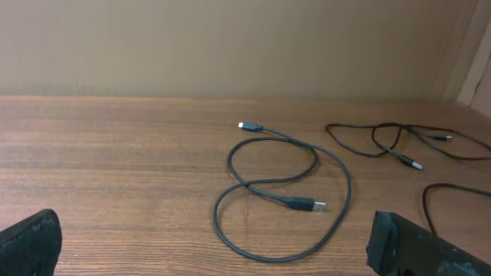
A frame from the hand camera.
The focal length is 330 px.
Looking down the gripper's axis, how far ahead of the tips is the small plug at <251, 127>? No need to be exact. Reply in plain English.
=> The along-axis distance from the fingertips to the small plug at <251, 127> works out to 39 cm.
Give me the side offset to the small plug at <251, 127>, measured from the fingertips. No need to be exact. Reply in plain English.
=> Seen from the wrist camera, the small plug at <251, 127> is offset from the fingertips by 5 cm to the right.
